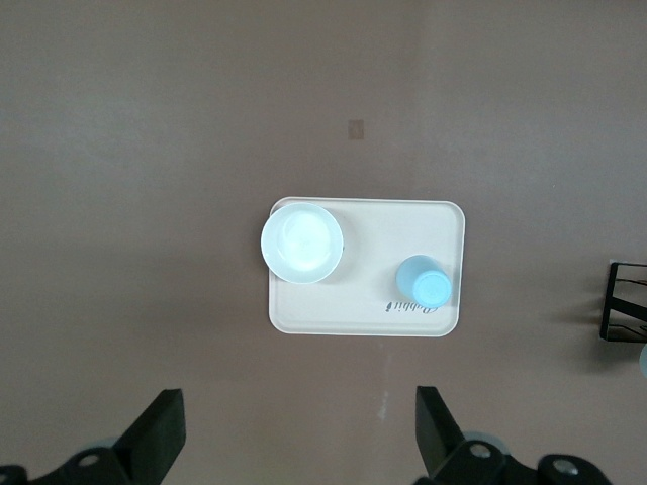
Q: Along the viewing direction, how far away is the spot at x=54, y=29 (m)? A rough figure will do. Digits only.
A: 0.58
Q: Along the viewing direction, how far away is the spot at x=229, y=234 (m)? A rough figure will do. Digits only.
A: 0.62
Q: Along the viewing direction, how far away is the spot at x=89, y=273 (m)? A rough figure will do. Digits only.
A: 0.63
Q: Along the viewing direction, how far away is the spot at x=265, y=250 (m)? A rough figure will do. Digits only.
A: 0.57
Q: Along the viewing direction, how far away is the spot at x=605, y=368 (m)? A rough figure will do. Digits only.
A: 0.65
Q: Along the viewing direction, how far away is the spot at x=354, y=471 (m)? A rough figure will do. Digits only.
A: 0.67
